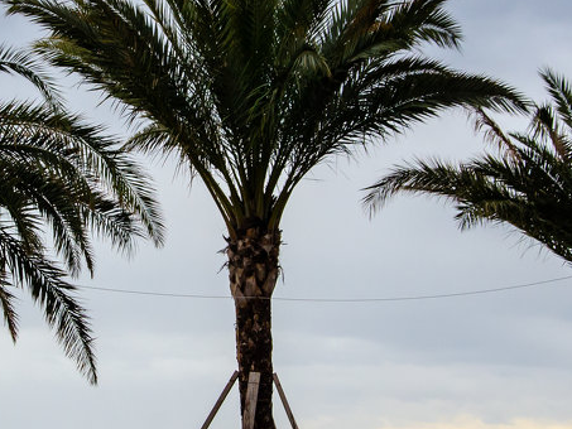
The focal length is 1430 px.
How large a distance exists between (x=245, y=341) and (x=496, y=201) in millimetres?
4783

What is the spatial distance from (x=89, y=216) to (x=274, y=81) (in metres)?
3.50

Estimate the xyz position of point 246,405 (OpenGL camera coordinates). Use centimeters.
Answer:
(-56, -275, -2050)

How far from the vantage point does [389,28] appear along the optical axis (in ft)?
67.5

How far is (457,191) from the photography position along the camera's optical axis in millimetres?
23623

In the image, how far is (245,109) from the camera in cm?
2047

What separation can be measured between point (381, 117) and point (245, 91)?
214 centimetres

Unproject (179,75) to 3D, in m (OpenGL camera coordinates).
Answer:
(-1.55, 2.04, -20.76)

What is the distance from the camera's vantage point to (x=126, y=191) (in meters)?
21.2

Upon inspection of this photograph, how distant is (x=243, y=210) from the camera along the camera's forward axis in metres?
21.2

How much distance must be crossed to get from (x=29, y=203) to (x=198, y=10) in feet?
12.3

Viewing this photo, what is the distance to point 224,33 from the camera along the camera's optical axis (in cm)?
2064

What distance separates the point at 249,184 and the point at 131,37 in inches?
111

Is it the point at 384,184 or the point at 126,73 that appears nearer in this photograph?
the point at 126,73

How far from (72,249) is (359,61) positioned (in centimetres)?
516

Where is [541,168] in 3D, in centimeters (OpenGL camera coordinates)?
(409, 74, -2356)

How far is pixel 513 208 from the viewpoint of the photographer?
23040 mm

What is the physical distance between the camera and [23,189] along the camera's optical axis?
2025 cm

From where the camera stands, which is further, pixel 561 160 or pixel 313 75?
pixel 561 160

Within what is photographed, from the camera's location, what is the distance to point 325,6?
21285 millimetres
